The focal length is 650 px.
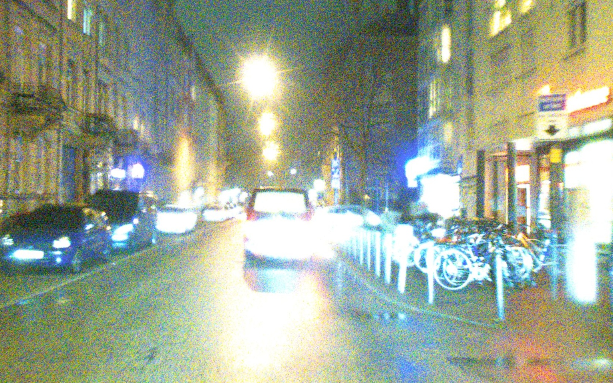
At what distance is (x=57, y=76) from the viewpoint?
2633cm

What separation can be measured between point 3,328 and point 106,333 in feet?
4.33

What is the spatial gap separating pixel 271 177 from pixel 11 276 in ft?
20.9

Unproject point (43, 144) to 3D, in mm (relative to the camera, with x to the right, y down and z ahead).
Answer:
(-10448, -1783, 25432)

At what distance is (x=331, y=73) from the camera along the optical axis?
1255 inches

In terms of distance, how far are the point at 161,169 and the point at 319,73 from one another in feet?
72.4

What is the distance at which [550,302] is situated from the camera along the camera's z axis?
997cm

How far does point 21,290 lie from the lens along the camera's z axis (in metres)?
11.5

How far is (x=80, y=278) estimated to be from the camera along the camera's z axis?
1326 cm

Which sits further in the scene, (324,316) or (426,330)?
(324,316)

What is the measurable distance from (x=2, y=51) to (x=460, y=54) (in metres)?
23.5

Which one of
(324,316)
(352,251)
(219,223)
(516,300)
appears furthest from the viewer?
(219,223)

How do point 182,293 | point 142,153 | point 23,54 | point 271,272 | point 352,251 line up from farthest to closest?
point 142,153 > point 23,54 > point 352,251 > point 271,272 > point 182,293

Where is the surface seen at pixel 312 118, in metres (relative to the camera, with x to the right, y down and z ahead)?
(0.30, -3.38, 31.37)

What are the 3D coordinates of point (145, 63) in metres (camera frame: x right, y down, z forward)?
(-11.24, -8.50, 44.77)

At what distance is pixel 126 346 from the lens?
23.7 ft

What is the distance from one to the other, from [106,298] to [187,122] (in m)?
56.6

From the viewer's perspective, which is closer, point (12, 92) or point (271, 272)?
point (271, 272)

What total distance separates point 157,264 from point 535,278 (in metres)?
8.99

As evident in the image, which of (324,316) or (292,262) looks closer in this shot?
(324,316)

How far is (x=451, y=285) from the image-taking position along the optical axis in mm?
11878

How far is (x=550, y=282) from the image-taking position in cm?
1203

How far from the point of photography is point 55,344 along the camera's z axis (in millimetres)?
7187
